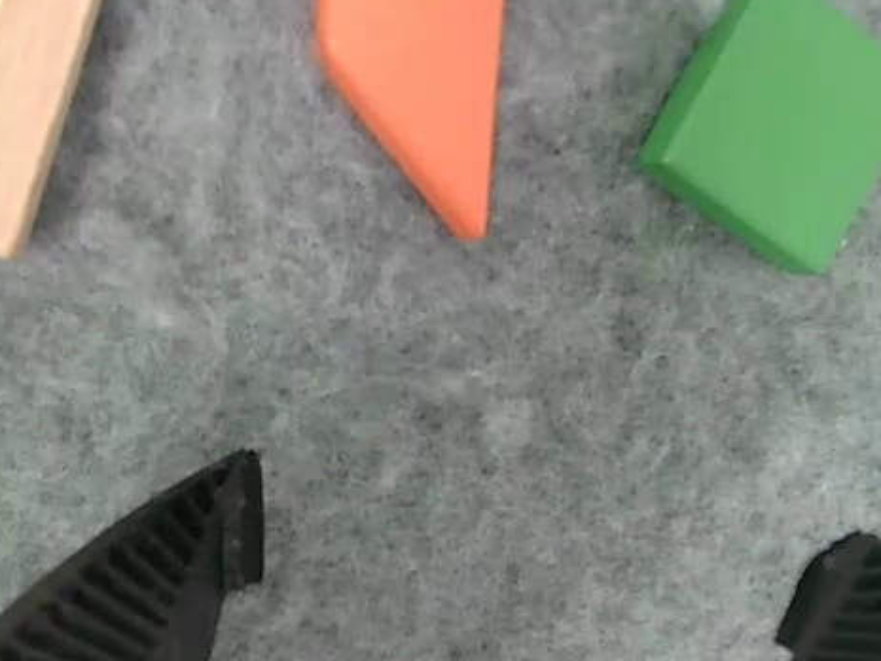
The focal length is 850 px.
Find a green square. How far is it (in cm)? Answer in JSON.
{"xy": [777, 107], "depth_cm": 13.1}
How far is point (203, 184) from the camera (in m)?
0.121
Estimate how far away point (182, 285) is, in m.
0.123
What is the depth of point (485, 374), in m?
0.136
